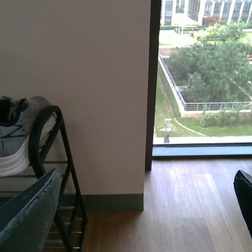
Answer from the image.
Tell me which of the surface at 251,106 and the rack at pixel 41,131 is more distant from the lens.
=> surface at 251,106
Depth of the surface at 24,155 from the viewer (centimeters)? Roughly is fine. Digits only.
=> 41
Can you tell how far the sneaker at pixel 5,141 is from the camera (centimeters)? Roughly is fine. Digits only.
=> 38
